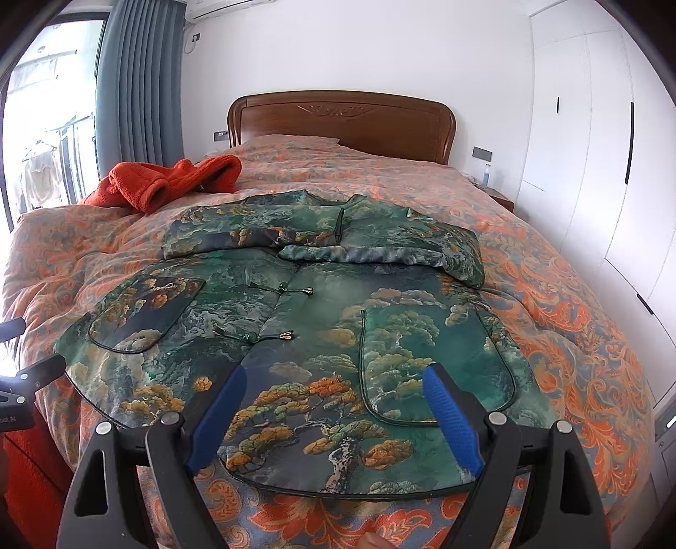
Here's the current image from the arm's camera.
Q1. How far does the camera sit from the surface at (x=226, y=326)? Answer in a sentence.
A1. The surface at (x=226, y=326) is at a depth of 232 mm.

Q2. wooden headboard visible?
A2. Yes

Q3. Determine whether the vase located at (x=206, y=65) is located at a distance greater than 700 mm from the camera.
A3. I can't answer that: there isn't a vase in the photo.

